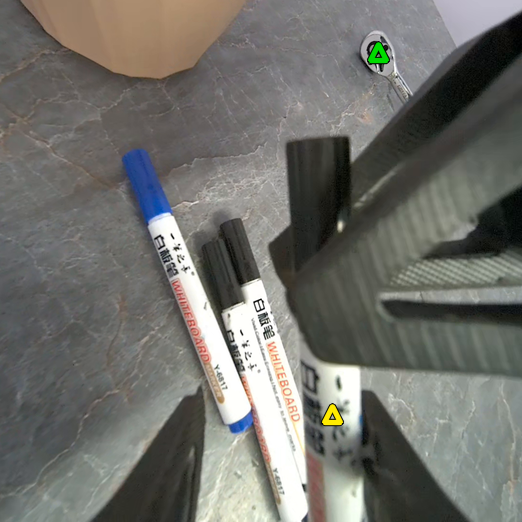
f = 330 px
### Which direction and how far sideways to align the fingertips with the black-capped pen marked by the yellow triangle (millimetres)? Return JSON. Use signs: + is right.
{"right_mm": 13}

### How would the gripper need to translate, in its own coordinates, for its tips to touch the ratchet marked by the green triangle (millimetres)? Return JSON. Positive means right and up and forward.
{"right_mm": 107, "up_mm": 89, "forward_mm": 294}

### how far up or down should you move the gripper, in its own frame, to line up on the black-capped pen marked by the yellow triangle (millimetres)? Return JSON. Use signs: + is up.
{"up_mm": 22}

